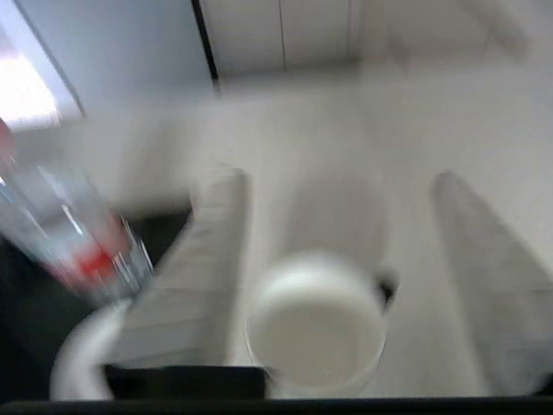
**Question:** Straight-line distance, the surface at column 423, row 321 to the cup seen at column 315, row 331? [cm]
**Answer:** 12.8 cm

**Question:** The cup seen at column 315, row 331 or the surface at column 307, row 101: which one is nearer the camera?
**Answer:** the cup seen at column 315, row 331

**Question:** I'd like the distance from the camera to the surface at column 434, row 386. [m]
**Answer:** 0.281 m

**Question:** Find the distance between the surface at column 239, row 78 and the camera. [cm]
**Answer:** 179.2 cm

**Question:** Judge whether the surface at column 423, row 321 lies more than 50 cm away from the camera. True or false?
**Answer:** false

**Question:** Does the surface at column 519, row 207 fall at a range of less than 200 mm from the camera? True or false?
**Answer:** false

